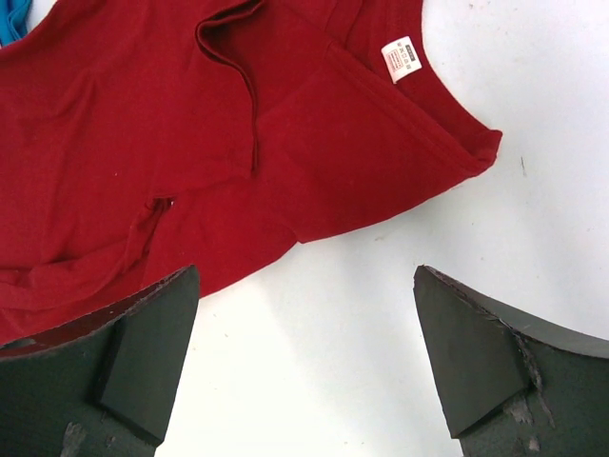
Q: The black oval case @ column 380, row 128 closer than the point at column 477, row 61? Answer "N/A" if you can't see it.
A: N/A
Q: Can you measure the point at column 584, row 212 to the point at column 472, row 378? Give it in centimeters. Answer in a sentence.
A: Taking depth into account, the point at column 584, row 212 and the point at column 472, row 378 are 18.6 cm apart.
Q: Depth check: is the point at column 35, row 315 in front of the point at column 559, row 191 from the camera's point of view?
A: no
